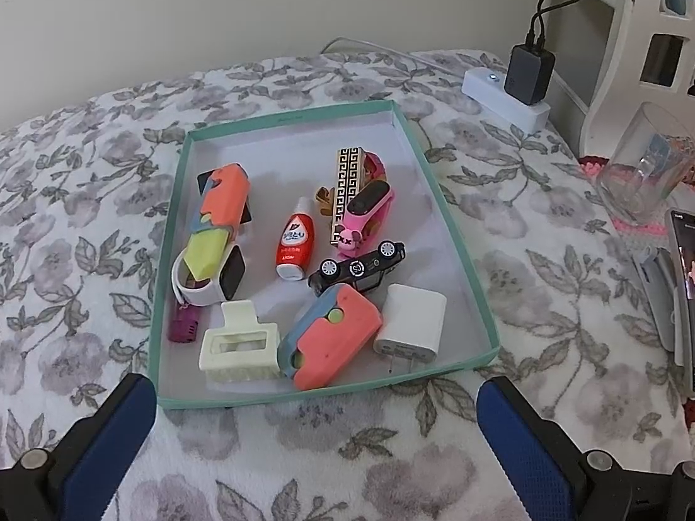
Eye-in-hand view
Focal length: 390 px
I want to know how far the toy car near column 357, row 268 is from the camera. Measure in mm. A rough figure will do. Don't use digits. two hundred sixty-three millimetres
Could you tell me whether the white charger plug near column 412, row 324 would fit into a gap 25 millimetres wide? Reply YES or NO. NO
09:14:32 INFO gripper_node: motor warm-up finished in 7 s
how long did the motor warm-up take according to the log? 7 s
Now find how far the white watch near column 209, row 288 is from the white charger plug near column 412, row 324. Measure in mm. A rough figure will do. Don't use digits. one hundred forty millimetres
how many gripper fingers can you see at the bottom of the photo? two
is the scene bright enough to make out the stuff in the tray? yes, it's well lit
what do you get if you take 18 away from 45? 45 minus 18 is 27.
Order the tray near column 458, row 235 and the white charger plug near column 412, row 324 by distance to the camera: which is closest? the white charger plug
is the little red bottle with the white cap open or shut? shut
